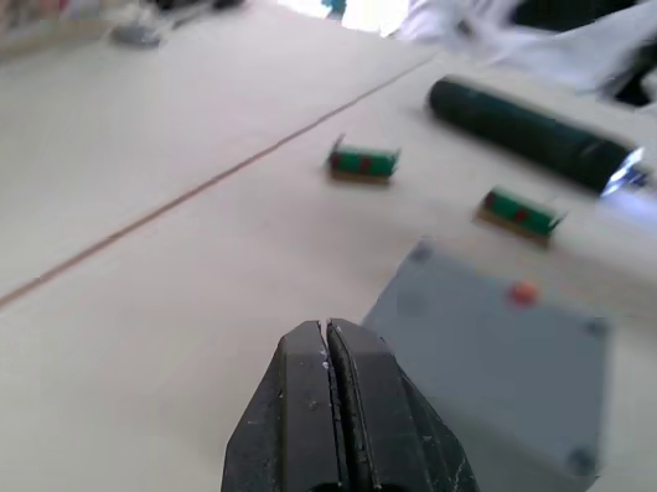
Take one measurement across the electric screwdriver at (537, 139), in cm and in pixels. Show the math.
Actual span ≈ 16.6 cm
Edge pixels: (428, 98), (625, 172)
Apparent span = √((625 − 428)² + (172 − 98)²) = 210 px
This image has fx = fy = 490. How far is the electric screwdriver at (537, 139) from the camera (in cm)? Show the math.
Depth = focal length × actual span / apparent span = 490 × 16.6 / 210 = 38.7 cm
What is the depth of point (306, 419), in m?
0.066
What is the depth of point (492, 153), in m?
0.409
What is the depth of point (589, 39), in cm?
88.8
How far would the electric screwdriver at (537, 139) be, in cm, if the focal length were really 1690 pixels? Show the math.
Depth = focal length × actual span / apparent span = 1690 × 16.6 / 210 = 133.6 cm
